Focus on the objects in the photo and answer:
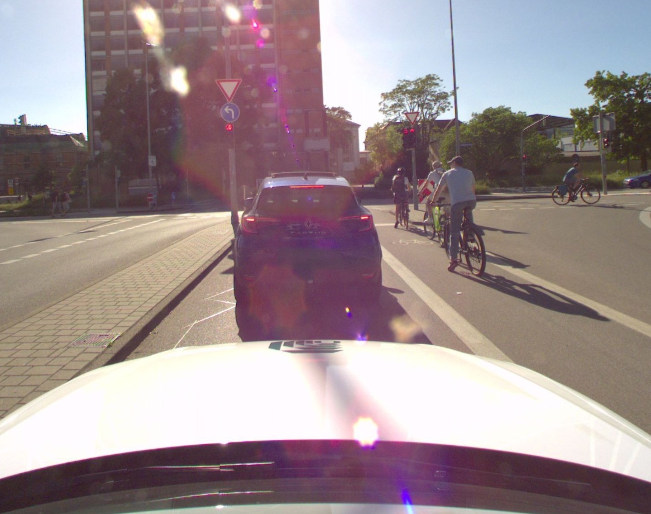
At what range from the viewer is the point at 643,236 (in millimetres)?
10386

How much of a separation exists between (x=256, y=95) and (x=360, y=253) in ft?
168

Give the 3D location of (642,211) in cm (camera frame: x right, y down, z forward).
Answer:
(993, -149, 1451)

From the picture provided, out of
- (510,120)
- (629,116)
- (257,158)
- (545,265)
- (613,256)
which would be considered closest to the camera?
(545,265)

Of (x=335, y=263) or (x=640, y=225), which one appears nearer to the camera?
(x=335, y=263)

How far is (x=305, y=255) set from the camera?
4.98m

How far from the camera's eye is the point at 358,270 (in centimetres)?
510

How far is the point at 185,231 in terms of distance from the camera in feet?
42.4

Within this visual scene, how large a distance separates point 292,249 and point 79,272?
4.75m

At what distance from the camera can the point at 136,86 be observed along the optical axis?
46.1 meters

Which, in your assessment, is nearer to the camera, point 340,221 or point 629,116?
point 340,221

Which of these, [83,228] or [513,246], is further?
[83,228]

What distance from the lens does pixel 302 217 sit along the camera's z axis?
16.1 feet

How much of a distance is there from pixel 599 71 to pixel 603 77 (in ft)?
2.54

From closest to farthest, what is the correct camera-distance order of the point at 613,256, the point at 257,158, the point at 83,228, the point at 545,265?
the point at 545,265 → the point at 613,256 → the point at 83,228 → the point at 257,158

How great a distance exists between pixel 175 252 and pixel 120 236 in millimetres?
5333

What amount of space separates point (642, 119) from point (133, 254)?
163 feet

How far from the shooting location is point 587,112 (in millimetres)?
47673

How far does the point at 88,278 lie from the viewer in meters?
6.90

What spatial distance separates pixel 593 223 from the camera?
12.7 m

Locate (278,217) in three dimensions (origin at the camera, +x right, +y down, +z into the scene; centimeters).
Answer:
(-55, -44, 496)

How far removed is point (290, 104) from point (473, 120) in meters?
39.8

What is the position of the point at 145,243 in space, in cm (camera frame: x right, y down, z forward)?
(-451, -34, 1075)
